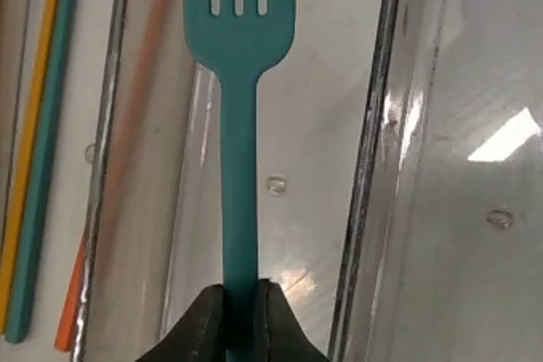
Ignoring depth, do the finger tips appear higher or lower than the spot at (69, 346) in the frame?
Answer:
higher
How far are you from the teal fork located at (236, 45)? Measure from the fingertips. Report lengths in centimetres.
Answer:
5.8 centimeters
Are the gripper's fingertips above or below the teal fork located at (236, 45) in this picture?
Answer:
below
